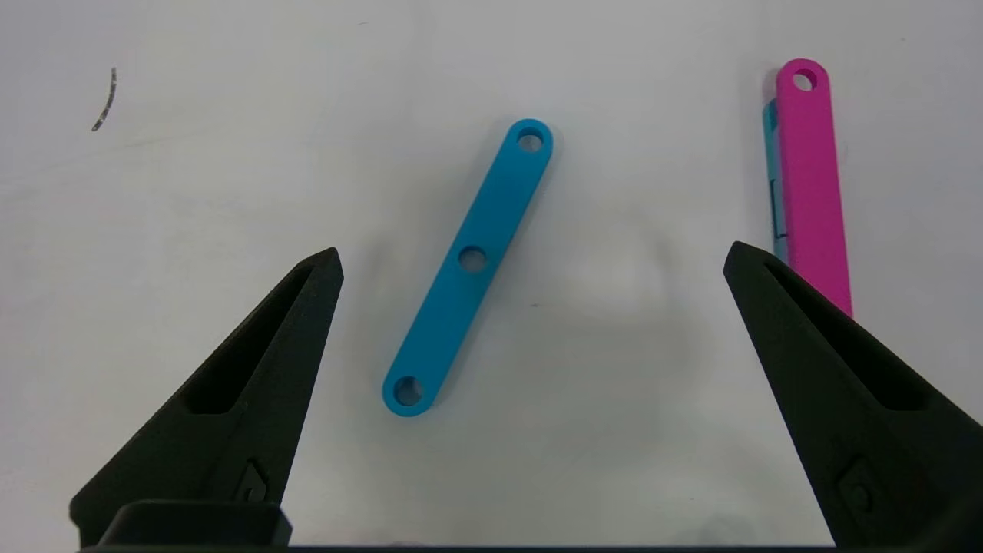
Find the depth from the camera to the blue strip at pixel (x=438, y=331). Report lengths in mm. Close to 171 mm.
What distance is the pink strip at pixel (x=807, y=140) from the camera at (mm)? Its depth is about 186 mm.
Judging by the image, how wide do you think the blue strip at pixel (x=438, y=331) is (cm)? Something like 1.8 cm.
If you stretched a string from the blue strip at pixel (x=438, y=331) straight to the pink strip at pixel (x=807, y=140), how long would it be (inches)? Looks like 6.1 in.
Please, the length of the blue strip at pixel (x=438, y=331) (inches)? Somewhere around 4.6 in.
